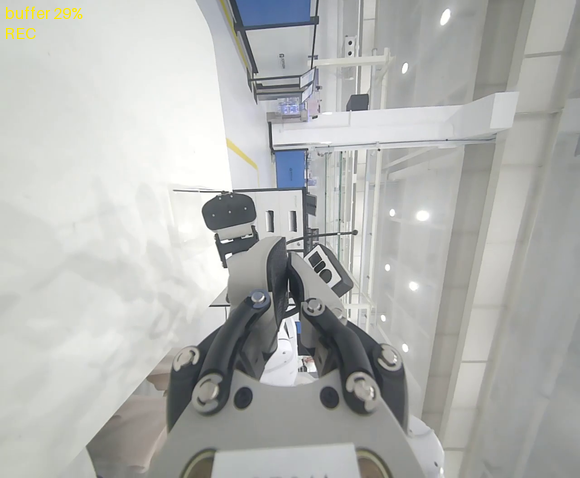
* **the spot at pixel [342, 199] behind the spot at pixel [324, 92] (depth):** 1.0 meters
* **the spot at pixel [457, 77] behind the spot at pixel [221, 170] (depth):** 2.2 meters
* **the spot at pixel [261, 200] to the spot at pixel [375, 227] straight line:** 4.1 meters
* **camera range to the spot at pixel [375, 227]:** 4.6 meters
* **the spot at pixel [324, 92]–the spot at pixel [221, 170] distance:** 4.5 meters
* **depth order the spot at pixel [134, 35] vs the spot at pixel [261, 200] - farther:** the spot at pixel [261, 200]
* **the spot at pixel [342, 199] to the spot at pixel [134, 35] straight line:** 5.0 meters
